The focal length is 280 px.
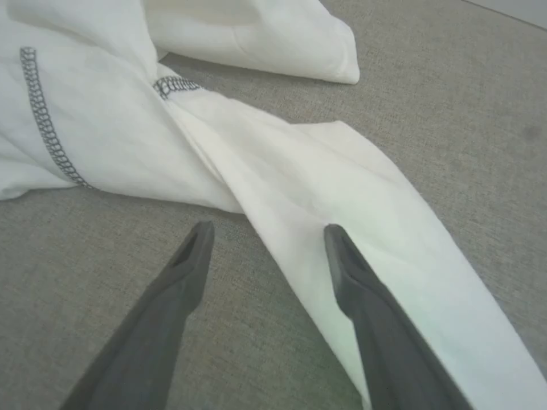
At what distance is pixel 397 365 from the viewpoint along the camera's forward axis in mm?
62

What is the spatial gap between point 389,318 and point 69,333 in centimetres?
12.6

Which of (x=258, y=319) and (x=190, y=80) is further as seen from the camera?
(x=190, y=80)

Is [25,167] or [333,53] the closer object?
[25,167]

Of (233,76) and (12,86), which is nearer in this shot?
(12,86)

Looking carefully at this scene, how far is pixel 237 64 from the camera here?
6.75 inches

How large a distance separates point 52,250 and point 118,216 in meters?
0.03

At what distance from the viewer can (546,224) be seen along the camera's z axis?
0.485 feet

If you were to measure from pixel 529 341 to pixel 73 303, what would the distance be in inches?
7.89

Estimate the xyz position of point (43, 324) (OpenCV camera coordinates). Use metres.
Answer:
(-0.100, 0.052, 0.114)

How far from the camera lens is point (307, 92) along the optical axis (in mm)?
171

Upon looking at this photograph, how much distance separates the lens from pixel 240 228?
5.24 inches

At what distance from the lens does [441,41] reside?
0.20 meters

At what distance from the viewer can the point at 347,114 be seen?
0.543ft

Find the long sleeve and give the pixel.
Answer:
[394, 228]

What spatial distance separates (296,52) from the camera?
0.16m

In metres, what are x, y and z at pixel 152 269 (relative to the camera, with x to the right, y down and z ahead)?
(-0.055, 0.029, 0.124)
